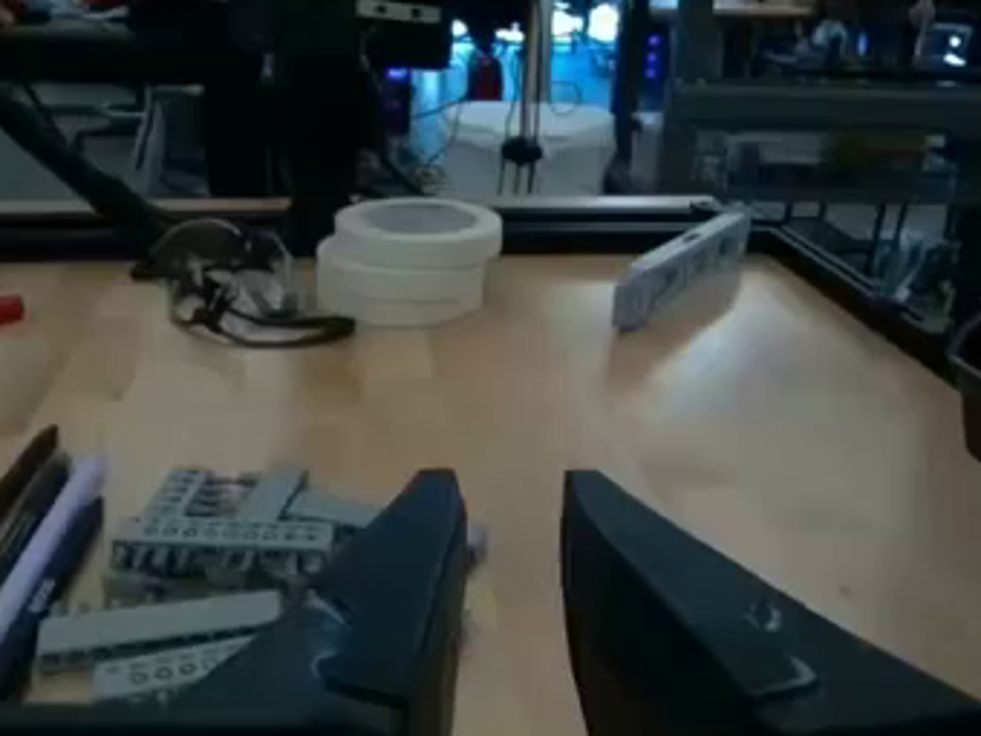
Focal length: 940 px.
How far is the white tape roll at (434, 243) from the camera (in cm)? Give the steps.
Physical span ≈ 10.2 cm
Edge pixels: (339, 232), (500, 232)
Span in the image = 500 - 339 = 161 px
Depth = focal length × physical span / span in the image = 940 × 10.2 / 161 = 59.6 cm
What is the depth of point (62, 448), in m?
0.453
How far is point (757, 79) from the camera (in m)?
2.334
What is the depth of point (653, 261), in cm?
62.6
